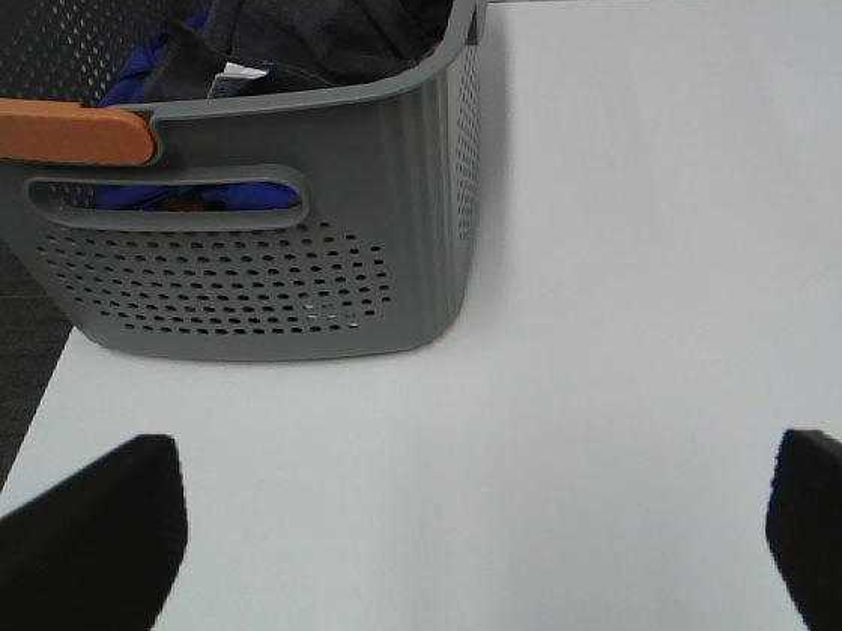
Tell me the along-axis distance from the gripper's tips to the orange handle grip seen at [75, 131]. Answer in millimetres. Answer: The orange handle grip seen at [75, 131] lies ahead of the gripper tips, along the gripper axis, by 189 mm.
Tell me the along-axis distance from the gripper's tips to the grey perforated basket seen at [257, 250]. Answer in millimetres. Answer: The grey perforated basket seen at [257, 250] lies ahead of the gripper tips, along the gripper axis, by 236 mm.
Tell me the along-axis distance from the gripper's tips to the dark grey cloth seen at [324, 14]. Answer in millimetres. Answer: The dark grey cloth seen at [324, 14] lies ahead of the gripper tips, along the gripper axis, by 429 mm.
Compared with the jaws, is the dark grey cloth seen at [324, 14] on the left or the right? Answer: For alignment with the dark grey cloth seen at [324, 14], the direction of travel is left.
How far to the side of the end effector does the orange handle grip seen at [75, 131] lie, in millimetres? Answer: Measured left/right from the fingertips, the orange handle grip seen at [75, 131] sits 151 mm left.
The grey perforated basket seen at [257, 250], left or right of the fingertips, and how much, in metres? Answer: With respect to the gripper tips, the lateral displacement of the grey perforated basket seen at [257, 250] is 0.101 m left.
